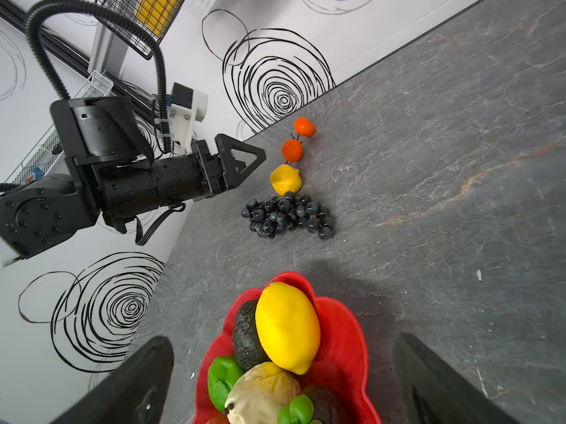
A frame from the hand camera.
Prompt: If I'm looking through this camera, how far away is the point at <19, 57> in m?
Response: 0.620

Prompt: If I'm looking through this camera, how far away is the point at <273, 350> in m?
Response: 0.243

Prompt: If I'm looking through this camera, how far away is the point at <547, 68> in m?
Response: 0.245

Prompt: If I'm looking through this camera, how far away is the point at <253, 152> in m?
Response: 0.345

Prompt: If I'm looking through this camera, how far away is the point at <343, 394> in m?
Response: 0.228

